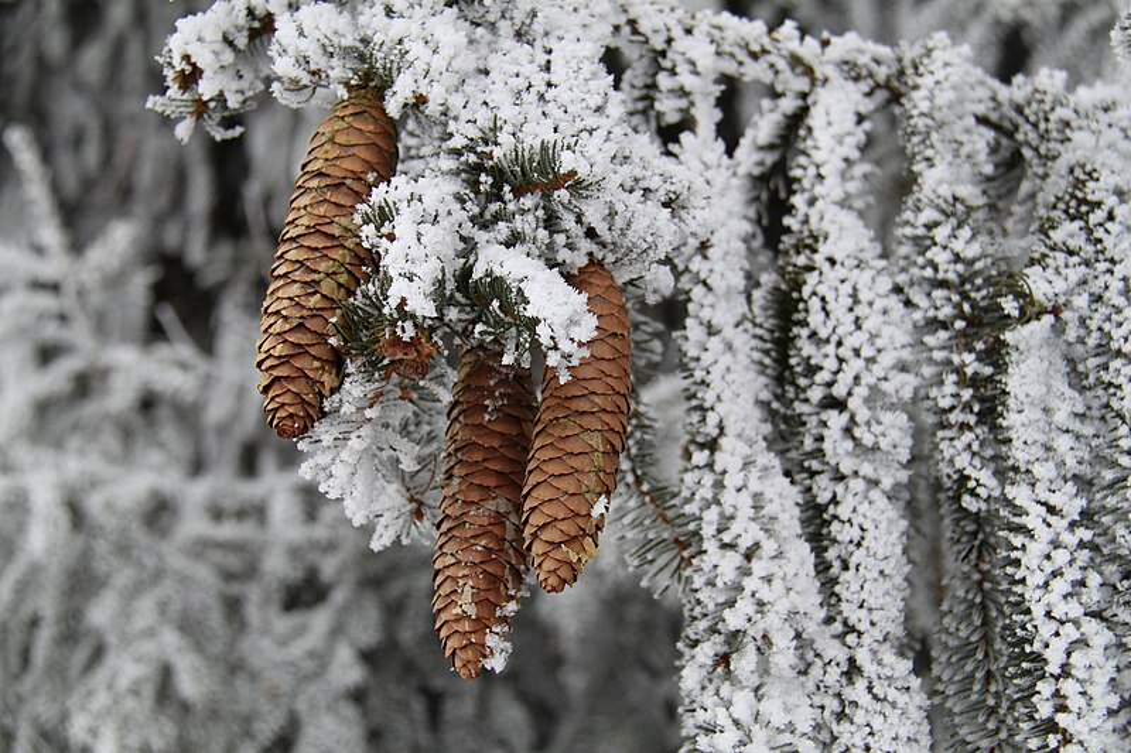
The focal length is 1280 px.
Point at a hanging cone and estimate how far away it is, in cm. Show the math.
Location: (321, 262)
Edges: (279, 434), (364, 89)
Size in pixels = √((364 - 279)² + (434 - 89)²) = 355 px
Physical size ≈ 12.5 cm
Distance = focal length × physical size / size in pixels = 1280 × 12.5 / 355 = 45.1 cm
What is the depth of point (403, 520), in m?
0.496
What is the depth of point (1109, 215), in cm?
50.8
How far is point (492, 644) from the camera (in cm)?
45.4
